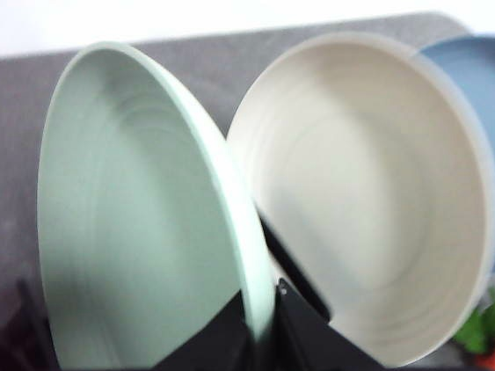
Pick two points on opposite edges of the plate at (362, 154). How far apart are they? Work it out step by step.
True size ≈ 17.6 cm
Edges: (296, 47), (464, 319)
Size in pixels = √((464 - 296)² + (319 - 47)²) = 320 px
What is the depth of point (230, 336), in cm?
8.8
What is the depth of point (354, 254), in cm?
26.4
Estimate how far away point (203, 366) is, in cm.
7.7
